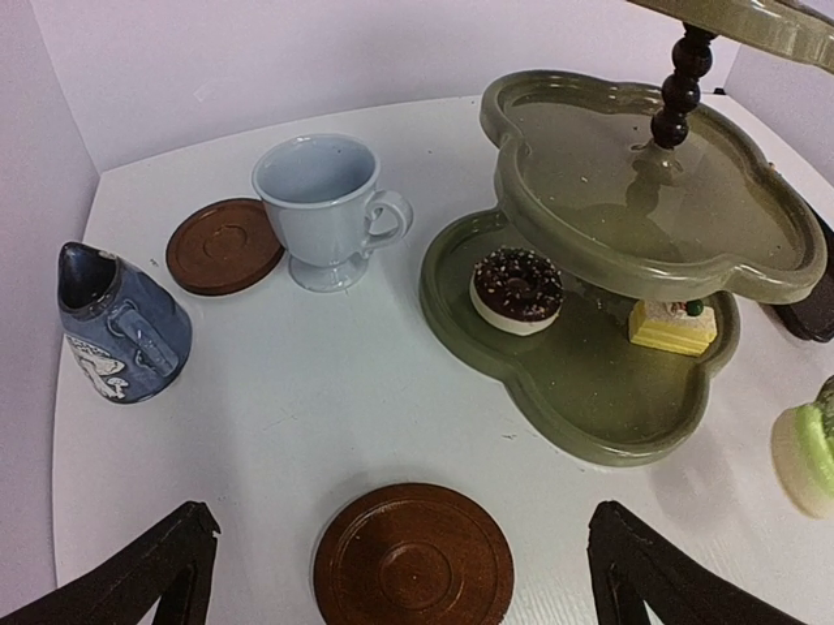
Suppose a robot drags the yellow cake a little to the left. Relative to the image, is that toward the centre or away from the centre?

Toward the centre.

To grab the yellow cake from the side while staying clear of the mug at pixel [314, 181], approach from its right or left side, camera's view?

Right.

In a coordinate system for this image where y increases upward, would the mug get a higher y value than the yellow cake?

Yes.

